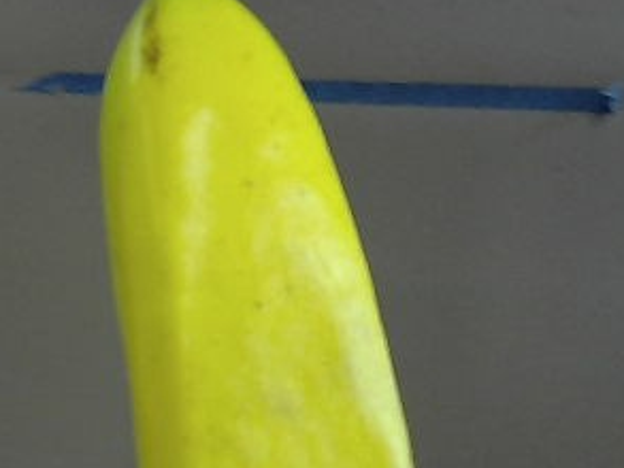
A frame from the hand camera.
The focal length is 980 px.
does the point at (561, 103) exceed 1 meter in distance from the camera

No.

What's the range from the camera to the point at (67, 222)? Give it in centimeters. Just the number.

44.8

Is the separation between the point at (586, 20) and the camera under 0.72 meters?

Yes.

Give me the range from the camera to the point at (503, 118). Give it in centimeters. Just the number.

42.1

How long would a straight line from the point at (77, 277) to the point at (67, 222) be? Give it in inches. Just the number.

1.0

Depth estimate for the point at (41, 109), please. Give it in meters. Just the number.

0.453

